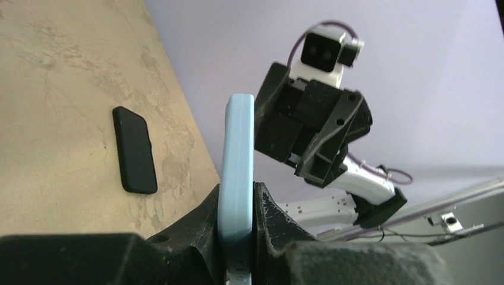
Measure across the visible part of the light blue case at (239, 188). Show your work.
Actual size: about 1.1 cm
Edges: (219, 188), (252, 189)
Apparent size = sqrt((252 - 219)^2 + (189 - 188)^2) = 33 px
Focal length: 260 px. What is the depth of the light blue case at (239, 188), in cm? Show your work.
Depth = focal length * actual size / apparent size = 260 * 1.1 / 33 = 8.7 cm
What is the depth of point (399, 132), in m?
0.785
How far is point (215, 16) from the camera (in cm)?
77.1
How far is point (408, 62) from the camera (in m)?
0.746
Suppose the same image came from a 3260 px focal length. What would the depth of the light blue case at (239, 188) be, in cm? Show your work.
Depth = focal length * actual size / apparent size = 3260 * 1.1 / 33 = 108.7 cm
